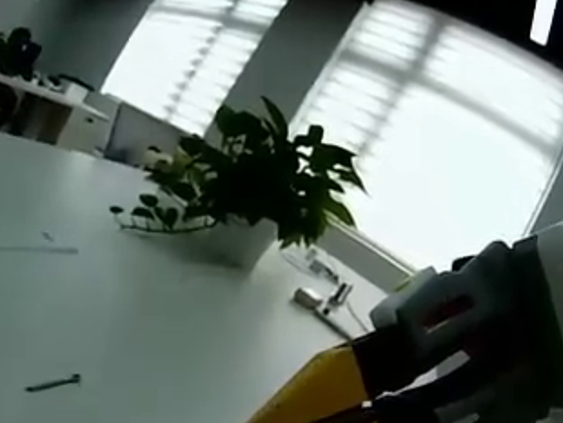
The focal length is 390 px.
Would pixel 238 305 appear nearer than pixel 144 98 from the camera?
Yes

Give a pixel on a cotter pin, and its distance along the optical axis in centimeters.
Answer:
[55, 383], 23.8 centimeters

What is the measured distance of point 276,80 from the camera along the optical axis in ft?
9.395

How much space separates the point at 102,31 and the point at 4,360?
4.893 m

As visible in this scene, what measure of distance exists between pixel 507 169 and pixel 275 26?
208.1cm

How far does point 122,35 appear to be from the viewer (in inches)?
151.30

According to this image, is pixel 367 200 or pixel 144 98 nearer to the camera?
pixel 367 200

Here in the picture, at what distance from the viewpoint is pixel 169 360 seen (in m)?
0.364

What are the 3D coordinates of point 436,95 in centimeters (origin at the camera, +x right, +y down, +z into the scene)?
(106.9, -82.8, 242.5)

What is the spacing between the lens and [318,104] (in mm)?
2743

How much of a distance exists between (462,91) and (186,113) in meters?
2.261

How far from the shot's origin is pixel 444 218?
7.506 feet

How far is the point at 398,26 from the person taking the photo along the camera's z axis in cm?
260.6

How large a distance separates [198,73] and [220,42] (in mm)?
356

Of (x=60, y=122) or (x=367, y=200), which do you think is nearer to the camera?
(x=367, y=200)

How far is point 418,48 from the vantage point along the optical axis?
2522 mm

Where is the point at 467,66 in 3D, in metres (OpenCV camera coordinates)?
(1.316, -1.066, 2.363)

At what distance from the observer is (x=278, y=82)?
2849mm
